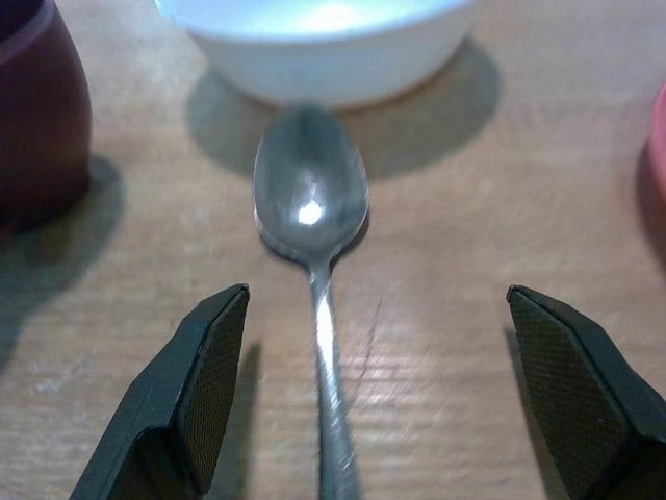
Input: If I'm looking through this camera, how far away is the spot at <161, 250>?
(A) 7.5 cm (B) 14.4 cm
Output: (B)
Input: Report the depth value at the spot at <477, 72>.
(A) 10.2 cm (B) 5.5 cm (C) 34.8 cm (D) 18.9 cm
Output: (D)
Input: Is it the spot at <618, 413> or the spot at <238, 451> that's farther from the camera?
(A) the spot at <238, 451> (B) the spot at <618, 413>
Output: (A)
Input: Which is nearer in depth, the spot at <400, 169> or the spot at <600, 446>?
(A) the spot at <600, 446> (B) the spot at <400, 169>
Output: (A)
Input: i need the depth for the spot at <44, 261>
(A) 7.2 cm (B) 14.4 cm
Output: (B)
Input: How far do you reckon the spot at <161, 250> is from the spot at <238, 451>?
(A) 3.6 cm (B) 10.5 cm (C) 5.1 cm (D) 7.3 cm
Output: (D)
